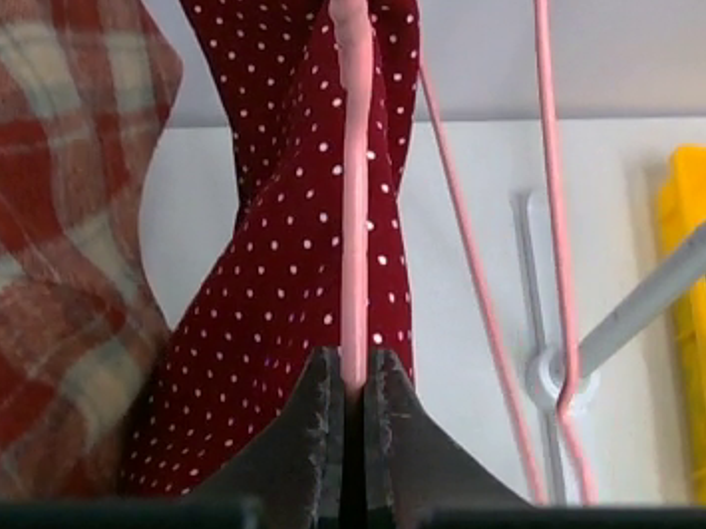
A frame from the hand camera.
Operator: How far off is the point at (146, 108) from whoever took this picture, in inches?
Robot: approximately 16.2 in
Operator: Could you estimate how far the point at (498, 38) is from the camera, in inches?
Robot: approximately 27.4 in
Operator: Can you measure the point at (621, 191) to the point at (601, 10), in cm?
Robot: approximately 18.4 cm
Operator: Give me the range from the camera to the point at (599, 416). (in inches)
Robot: approximately 25.8 in
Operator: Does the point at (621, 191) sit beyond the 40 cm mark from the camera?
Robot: yes
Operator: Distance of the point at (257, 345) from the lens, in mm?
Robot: approximately 296 mm
